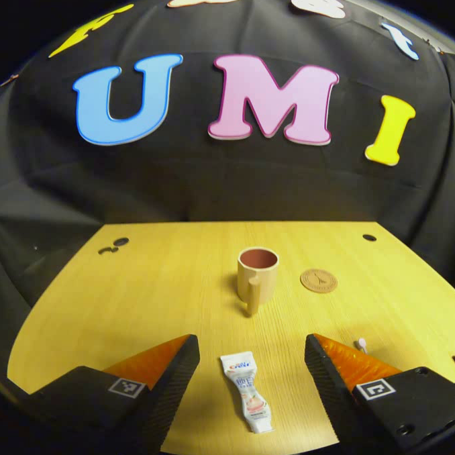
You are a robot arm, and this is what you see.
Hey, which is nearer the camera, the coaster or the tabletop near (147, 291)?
The tabletop
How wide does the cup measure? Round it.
3 inches
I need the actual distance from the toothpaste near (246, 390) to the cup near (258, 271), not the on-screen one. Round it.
9 inches
